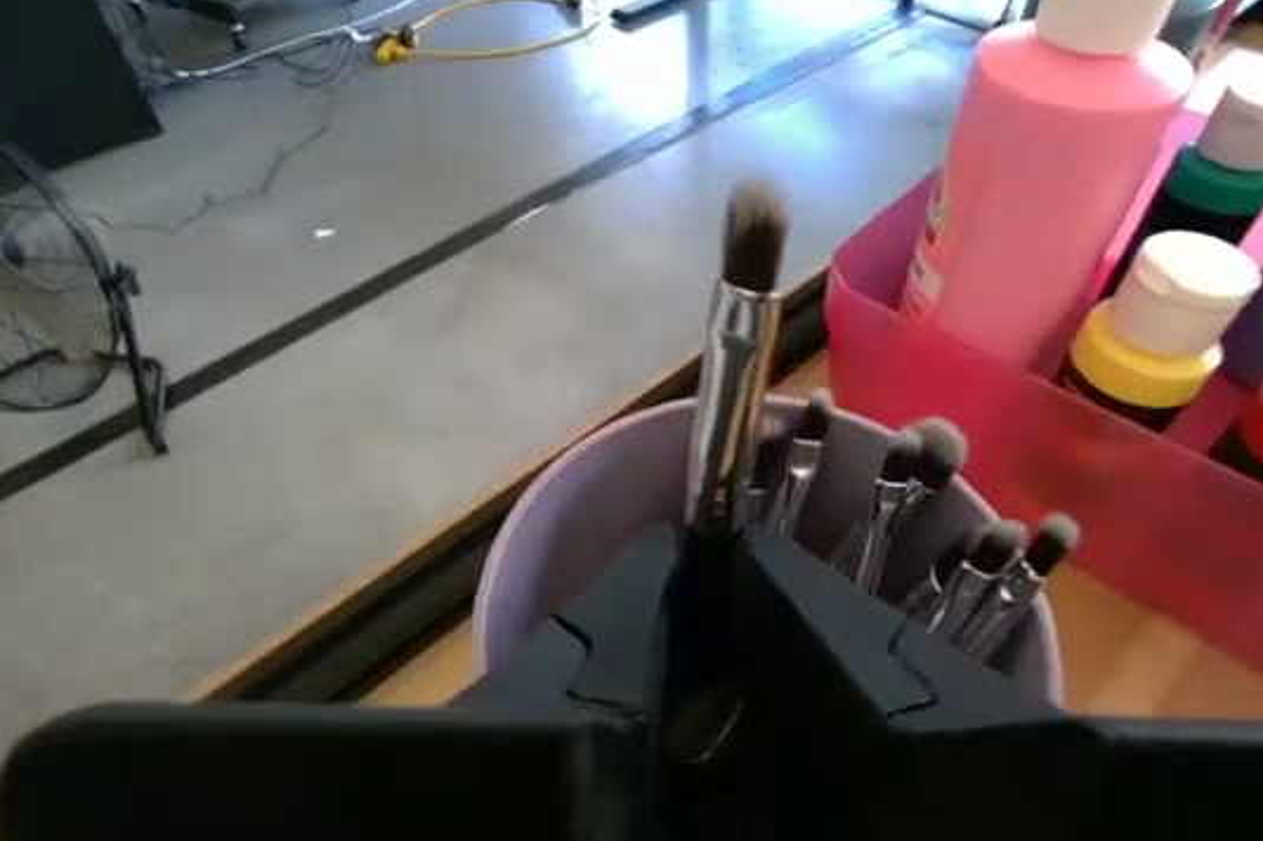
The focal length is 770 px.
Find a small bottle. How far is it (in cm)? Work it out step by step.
Pixel: (1146, 353)
Edges: (1115, 411), (1209, 236)
Apparent span = √((1209 - 1115)² + (411 - 236)²) = 199 px
Actual span ≈ 4.9 cm
Depth = focal length × actual span / apparent span = 770 × 4.9 / 199 = 19.0 cm
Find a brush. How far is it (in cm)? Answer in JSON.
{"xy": [803, 454], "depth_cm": 11.6}
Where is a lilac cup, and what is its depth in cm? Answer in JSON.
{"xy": [610, 490], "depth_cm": 12.4}
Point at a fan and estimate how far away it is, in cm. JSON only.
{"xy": [1, 294], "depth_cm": 134.5}
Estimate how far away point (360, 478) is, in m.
1.333
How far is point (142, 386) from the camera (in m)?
1.360
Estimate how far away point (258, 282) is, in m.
1.702
